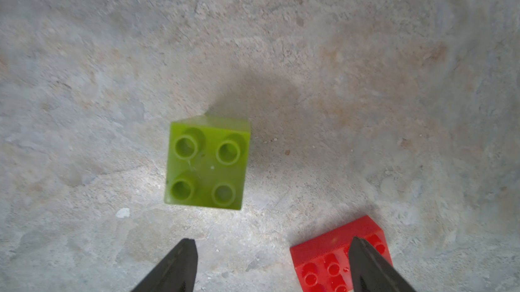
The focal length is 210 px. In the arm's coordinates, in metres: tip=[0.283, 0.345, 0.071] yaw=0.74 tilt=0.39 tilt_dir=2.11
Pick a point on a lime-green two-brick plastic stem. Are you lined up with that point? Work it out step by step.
Lime-green two-brick plastic stem: pixel (209, 141)
Spot straight below the gripper: (266, 194)
Error right in the image ≈ -0.027 m
Error up in the image ≈ 0.045 m
Image right, in the arm's axes = (cos(yaw), sin(yaw)) = (cos(0.74), sin(0.74)) = (0.738, 0.674)
Image up, in the arm's axes = (-sin(yaw), cos(yaw)) = (-0.674, 0.738)
Move = error right × image right + error up × image up = -0.027 × (0.738, 0.674) + 0.045 × (-0.674, 0.738) = (-0.050, 0.015) m
Target = tip + move = (0.283, 0.345) + (-0.050, 0.015) = (0.233, 0.360) m
Distance to move = √((-0.050)² + 0.015²) = 0.052 m
Lined up (within 0.02 m)? 0.052 ≥ 0.02, so no
